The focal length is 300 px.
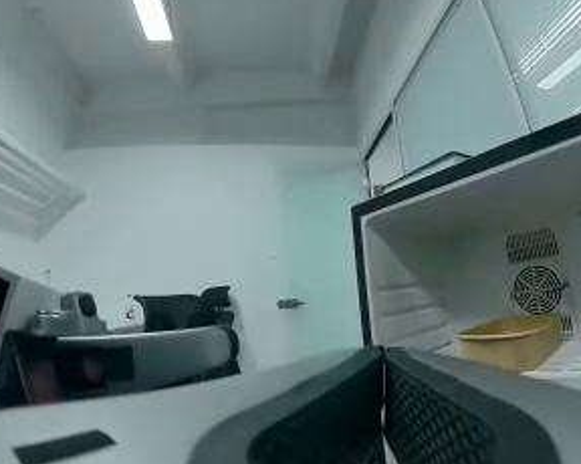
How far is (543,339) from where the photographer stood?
27.4 centimetres

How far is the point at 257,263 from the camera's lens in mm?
2669

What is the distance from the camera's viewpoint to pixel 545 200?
1.102 feet

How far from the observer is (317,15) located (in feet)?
7.804

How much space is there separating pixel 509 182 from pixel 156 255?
2788 mm

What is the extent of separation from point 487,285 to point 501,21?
1.061 meters

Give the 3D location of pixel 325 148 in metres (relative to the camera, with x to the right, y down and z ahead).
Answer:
(0.329, -0.834, 2.977)

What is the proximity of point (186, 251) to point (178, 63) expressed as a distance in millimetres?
1746

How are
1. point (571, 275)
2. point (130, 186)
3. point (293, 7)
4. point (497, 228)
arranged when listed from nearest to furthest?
point (571, 275) → point (497, 228) → point (293, 7) → point (130, 186)

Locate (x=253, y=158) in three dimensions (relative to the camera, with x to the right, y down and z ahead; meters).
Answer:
(-0.368, -0.689, 2.928)

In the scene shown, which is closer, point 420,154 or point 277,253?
point 420,154

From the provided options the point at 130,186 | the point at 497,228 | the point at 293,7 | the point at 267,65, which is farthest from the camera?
the point at 267,65

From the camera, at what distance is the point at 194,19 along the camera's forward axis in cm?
250.4

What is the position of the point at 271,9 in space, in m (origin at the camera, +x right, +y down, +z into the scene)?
(-0.284, -1.956, 2.397)

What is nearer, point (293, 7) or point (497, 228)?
point (497, 228)

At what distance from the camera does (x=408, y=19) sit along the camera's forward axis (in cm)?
161.5

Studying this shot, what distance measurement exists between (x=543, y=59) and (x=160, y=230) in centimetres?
288.0

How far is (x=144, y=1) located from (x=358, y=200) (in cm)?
231.5

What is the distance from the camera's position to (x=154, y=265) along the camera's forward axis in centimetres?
265.7

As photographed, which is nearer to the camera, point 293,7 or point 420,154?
point 420,154

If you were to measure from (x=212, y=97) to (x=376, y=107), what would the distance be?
1.727 m

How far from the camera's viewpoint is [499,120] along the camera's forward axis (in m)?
0.900

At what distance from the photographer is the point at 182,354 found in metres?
0.169
